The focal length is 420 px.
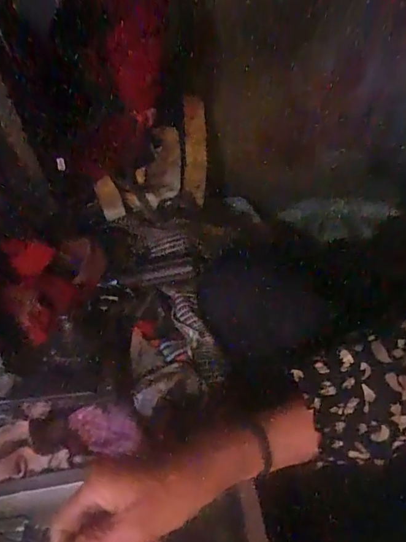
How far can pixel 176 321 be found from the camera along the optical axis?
411mm

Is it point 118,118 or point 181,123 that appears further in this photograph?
point 181,123

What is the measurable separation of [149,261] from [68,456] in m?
0.200

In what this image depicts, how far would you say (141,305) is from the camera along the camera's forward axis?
43.4 cm

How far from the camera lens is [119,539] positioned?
9.81 inches

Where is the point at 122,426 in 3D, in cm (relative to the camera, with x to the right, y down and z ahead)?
(-6.8, 13.1, 35.0)

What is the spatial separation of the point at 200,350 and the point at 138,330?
7.5 centimetres

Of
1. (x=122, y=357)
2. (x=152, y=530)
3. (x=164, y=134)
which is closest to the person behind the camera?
(x=152, y=530)

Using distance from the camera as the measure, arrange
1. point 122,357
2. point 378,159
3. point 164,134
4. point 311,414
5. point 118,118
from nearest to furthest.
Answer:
point 311,414
point 122,357
point 118,118
point 164,134
point 378,159

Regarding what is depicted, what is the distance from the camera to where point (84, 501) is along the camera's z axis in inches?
10.31

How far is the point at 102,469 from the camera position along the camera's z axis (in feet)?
0.904

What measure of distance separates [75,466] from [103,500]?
0.088 m

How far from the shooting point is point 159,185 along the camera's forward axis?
0.522m

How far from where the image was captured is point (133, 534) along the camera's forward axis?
0.251 metres

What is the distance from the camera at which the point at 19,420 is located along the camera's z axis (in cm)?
34.7

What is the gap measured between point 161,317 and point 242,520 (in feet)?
0.641

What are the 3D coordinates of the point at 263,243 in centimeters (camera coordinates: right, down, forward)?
(10.7, -4.9, 75.3)

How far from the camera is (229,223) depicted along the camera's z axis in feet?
2.457

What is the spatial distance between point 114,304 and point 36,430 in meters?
0.139

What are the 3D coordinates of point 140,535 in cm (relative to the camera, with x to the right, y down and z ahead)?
(-3.8, 16.1, 25.1)

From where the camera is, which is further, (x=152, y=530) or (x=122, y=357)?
(x=122, y=357)

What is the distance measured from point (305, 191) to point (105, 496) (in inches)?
20.88

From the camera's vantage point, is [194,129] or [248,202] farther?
[248,202]
